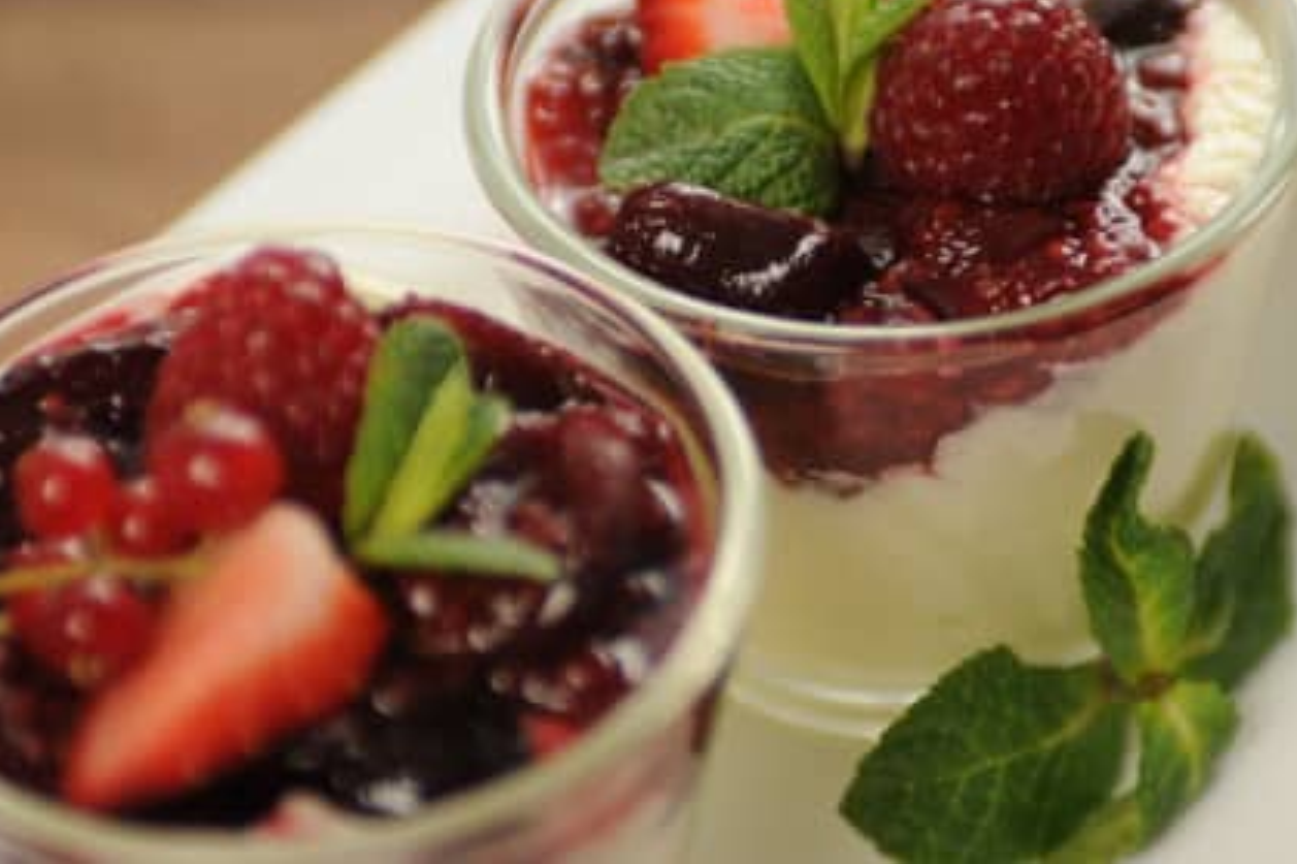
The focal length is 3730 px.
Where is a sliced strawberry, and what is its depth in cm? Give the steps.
Position in the image: (230, 667)
Endpoints: (72, 803), (345, 565)
Apparent size = √((345 − 72)² + (803 − 565)²) = 362 px
True size ≈ 2.6 cm
Distance = focal length × true size ÷ apparent size = 3730 × 2.6 ÷ 362 = 26.8 cm
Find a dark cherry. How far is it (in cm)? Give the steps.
Position in the image: (738, 252)
Endpoints: (617, 224), (868, 280)
Apparent size = √((868 − 617)² + (280 − 224)²) = 257 px
True size ≈ 2.2 cm
Distance = focal length × true size ÷ apparent size = 3730 × 2.2 ÷ 257 = 31.9 cm
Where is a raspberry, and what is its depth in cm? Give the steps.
Position in the image: (277, 360)
Endpoints: (227, 270), (342, 493)
Apparent size = √((342 − 227)² + (493 − 270)²) = 251 px
True size ≈ 1.9 cm
Distance = focal length × true size ÷ apparent size = 3730 × 1.9 ÷ 251 = 28.2 cm
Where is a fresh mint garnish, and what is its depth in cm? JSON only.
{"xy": [769, 97], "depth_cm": 33.2}
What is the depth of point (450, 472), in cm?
27.7
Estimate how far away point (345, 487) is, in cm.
28.1
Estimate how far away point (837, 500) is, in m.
0.323
